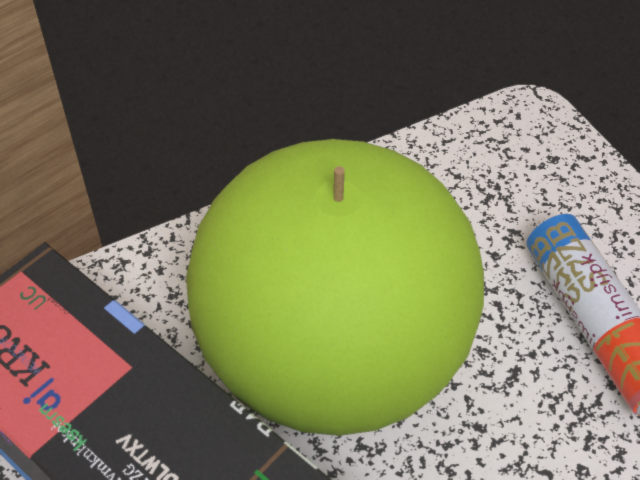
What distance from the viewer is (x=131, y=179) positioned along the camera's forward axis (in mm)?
1237

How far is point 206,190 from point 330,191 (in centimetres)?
100.2

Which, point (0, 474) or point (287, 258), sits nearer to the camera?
point (287, 258)

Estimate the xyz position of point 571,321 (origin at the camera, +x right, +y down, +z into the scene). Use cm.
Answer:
(7.9, 2.6, 30.3)

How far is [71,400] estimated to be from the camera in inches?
9.61

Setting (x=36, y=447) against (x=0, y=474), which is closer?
(x=36, y=447)

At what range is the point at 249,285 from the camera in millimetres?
231

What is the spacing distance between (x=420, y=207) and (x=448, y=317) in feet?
0.092

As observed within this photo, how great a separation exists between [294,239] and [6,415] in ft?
0.282

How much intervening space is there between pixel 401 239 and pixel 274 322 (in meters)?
0.036

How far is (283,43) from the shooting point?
1.400 metres

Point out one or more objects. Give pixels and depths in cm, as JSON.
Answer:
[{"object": "battery", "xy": [592, 299], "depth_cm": 28.8}]

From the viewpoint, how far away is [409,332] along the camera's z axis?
0.753 ft

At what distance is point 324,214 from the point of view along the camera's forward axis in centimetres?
23.2

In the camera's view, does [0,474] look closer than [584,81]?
Yes

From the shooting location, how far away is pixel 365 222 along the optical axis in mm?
232

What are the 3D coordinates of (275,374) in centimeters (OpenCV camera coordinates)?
(-1.1, 3.3, 23.3)

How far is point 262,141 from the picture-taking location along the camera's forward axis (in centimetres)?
128.0
